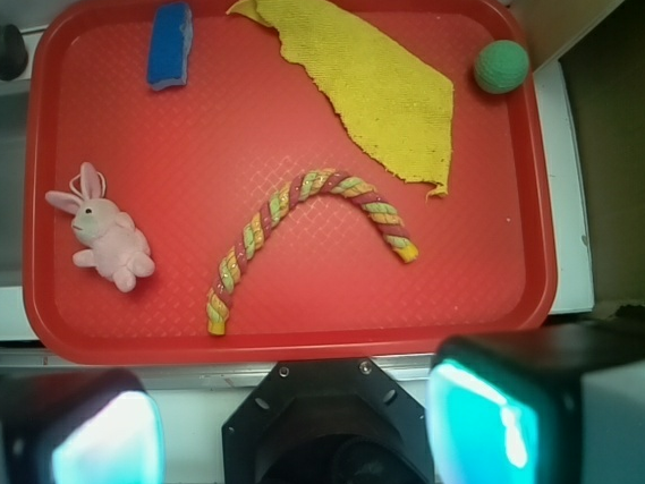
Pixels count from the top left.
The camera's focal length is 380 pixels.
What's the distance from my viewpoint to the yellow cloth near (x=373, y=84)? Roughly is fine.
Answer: 300 mm
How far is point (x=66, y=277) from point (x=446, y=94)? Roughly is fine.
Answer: 331 mm
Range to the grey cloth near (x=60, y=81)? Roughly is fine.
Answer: I can't find the grey cloth in this picture.
